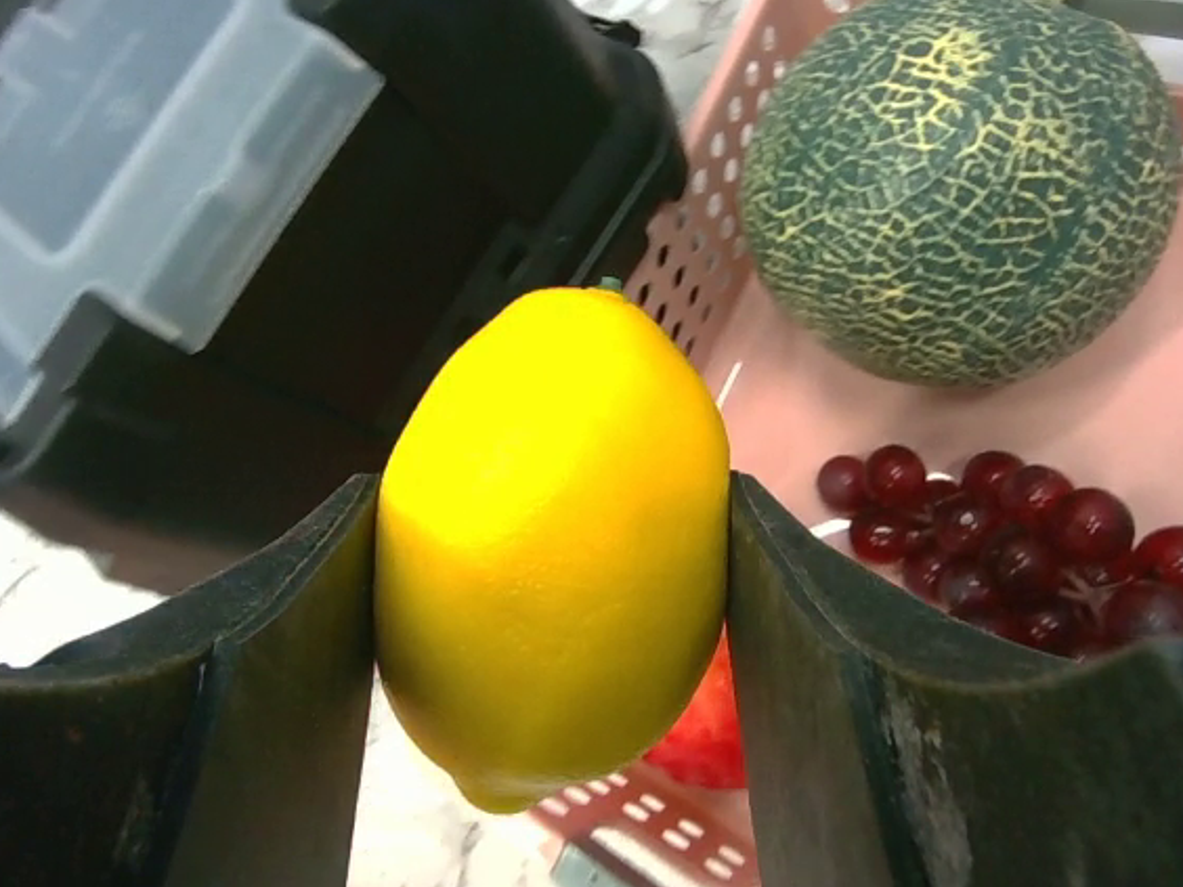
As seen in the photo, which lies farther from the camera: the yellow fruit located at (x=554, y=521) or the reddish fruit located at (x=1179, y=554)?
The reddish fruit.

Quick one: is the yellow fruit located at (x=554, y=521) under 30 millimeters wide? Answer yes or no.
No.

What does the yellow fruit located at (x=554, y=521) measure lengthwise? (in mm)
79 millimeters.

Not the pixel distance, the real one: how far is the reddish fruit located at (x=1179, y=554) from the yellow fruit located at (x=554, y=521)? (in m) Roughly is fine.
0.18 meters.

